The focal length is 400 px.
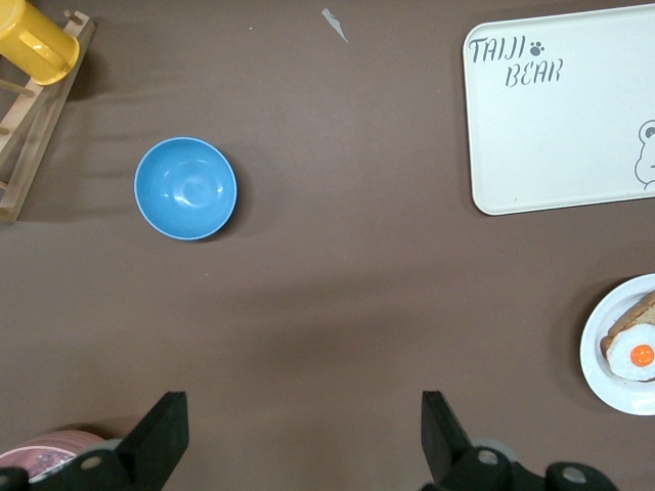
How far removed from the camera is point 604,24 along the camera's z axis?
0.55 m

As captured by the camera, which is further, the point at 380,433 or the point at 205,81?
the point at 380,433

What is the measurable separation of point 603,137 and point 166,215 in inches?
24.99

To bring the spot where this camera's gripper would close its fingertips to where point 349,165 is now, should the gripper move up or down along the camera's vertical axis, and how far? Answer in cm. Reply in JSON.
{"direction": "up", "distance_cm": 18.4}

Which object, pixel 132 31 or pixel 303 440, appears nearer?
pixel 132 31

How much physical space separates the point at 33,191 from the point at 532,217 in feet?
2.38

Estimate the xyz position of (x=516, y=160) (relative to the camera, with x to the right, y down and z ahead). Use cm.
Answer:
(26.9, -13.0, 57.1)

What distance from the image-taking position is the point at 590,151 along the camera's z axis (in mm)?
572

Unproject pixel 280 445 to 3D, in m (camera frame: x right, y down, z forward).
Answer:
(-0.078, 0.307, 0.620)

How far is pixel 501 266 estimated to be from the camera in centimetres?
59.2

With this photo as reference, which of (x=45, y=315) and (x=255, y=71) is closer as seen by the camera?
(x=255, y=71)

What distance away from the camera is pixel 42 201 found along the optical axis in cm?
56.6

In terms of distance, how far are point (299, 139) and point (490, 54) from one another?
0.963 ft

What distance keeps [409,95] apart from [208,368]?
0.50 m

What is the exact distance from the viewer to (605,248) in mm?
591

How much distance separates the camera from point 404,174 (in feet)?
1.88

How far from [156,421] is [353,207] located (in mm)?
474

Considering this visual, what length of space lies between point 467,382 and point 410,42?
0.51 m

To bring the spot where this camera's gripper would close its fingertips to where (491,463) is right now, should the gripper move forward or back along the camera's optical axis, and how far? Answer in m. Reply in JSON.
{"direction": "back", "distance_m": 0.064}

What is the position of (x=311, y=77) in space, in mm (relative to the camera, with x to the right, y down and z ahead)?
(-27, -242, 553)

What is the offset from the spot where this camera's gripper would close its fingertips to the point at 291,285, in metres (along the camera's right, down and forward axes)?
(-0.048, -0.009, 0.425)

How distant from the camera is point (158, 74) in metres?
0.55

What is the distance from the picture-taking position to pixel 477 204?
1.890 ft

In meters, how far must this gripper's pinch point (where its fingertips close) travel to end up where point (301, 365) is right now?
0.46

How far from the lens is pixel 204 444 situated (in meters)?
0.62
